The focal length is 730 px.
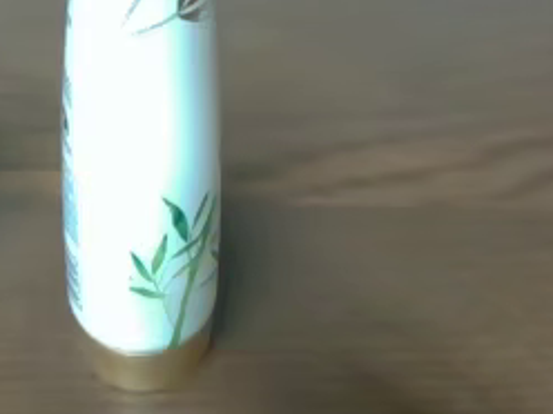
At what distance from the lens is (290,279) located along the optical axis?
0.934 feet

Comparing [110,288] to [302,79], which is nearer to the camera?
[110,288]

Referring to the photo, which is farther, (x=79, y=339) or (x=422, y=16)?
(x=422, y=16)

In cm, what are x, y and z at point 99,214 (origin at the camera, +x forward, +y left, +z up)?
(18.9, 4.8, -0.2)

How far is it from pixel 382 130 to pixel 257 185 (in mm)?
73

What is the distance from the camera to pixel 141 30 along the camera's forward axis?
15.9cm

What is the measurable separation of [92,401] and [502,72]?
0.278 metres

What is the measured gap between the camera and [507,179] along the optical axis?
0.341 meters

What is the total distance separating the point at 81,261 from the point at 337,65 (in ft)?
0.738

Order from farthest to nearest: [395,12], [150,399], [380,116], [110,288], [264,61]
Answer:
[395,12]
[264,61]
[380,116]
[150,399]
[110,288]

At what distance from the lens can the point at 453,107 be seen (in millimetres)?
376

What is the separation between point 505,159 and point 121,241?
21.6cm

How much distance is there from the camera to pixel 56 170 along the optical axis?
0.313 m

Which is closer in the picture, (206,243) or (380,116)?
(206,243)

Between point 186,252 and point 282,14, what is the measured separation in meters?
0.255

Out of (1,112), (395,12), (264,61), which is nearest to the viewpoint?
(1,112)

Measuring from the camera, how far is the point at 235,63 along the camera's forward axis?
385 mm

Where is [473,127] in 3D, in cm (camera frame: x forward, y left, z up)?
(36.5, -9.1, 3.7)

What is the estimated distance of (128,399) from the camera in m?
0.237

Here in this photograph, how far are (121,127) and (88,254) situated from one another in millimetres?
47

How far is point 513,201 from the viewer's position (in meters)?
0.332

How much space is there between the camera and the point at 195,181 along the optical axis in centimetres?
18.8

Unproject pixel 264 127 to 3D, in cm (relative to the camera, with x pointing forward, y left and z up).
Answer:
(34.9, 0.7, 3.7)
